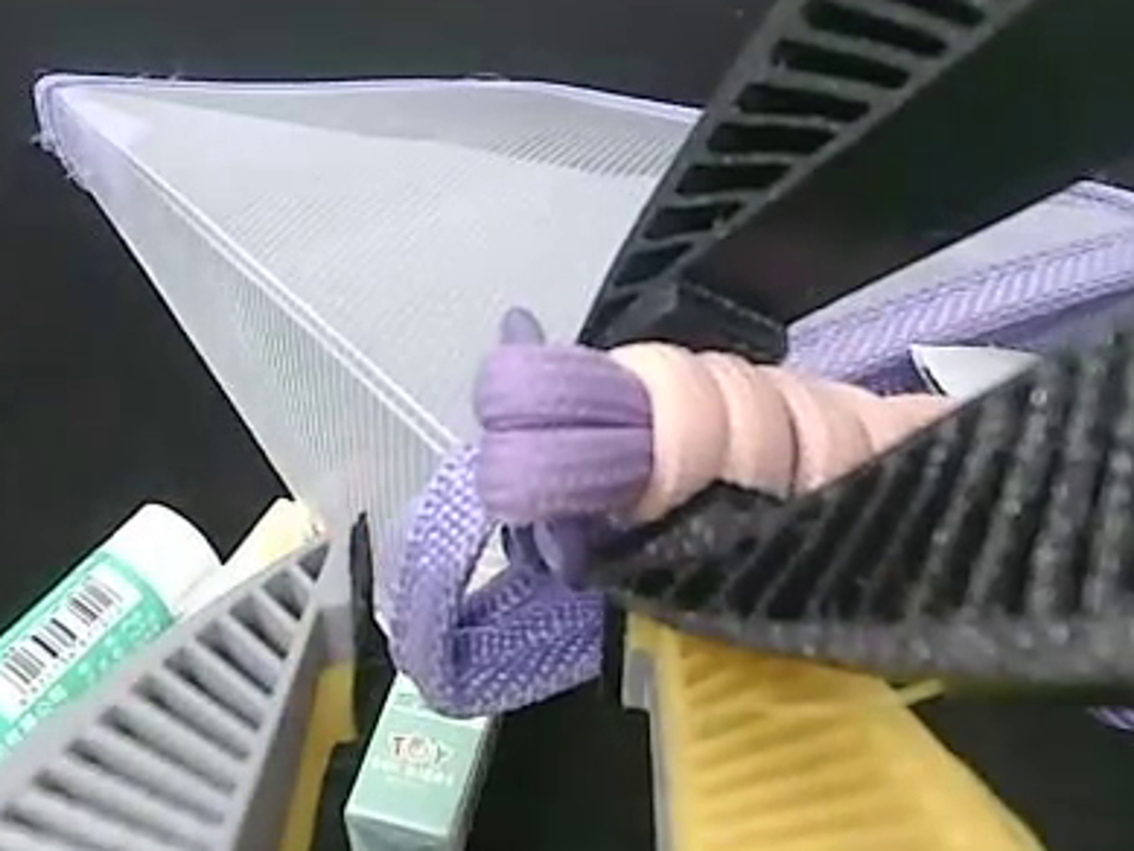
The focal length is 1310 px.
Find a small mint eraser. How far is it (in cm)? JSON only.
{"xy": [418, 773], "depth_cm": 19.8}
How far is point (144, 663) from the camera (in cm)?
10.2
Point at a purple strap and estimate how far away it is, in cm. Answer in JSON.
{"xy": [462, 593], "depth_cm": 13.3}
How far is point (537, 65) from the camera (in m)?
0.382
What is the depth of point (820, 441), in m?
0.112
